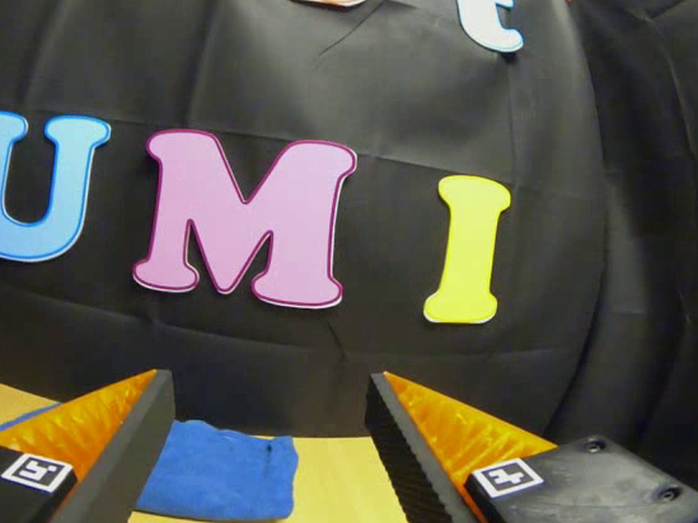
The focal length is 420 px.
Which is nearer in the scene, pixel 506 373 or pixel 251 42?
pixel 251 42

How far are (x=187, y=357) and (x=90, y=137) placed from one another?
0.461 meters

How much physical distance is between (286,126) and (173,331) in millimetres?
436

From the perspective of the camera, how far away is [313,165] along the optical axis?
636 mm

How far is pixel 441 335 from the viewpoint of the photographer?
2.378 ft

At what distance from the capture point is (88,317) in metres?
0.597

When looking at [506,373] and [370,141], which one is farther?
[506,373]

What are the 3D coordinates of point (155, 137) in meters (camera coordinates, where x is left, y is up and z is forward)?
(0.311, 0.224, 0.578)

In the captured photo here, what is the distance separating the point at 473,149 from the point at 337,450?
2.146 ft

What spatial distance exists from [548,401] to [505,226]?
1.516 feet

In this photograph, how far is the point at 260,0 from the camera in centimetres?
60.3

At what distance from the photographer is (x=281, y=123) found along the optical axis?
2.042ft

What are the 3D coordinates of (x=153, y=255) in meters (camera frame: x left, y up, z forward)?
(0.312, 0.003, 0.603)

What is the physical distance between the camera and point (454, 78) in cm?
70.1

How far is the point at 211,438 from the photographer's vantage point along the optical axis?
0.605 meters

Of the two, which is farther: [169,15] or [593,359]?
[593,359]

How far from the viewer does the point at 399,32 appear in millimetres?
676

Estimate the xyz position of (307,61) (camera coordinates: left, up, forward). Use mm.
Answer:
(62, 393, 629)

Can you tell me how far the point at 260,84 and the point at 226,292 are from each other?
1.311ft

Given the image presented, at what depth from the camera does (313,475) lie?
0.553 metres

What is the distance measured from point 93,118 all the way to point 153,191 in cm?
18.8
